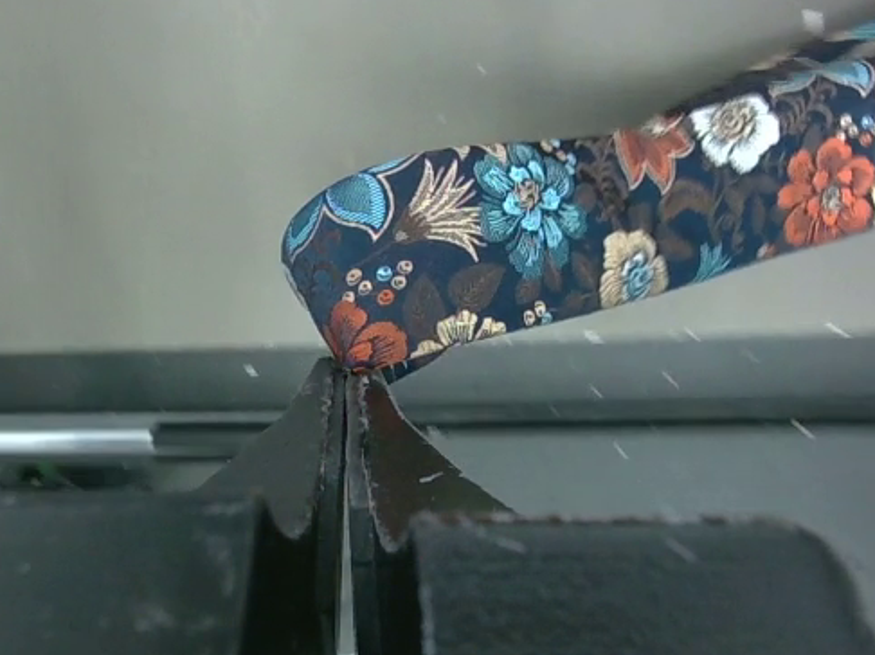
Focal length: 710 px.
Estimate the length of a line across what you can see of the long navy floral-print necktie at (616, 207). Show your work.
Physical size ≈ 4.4 cm
Edges: (595, 137), (645, 297)
Size in the image = √((645 - 595)² + (297 - 137)²) = 168 px
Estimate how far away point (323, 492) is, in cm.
7.9
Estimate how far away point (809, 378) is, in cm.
29.2
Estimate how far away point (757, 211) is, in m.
0.20
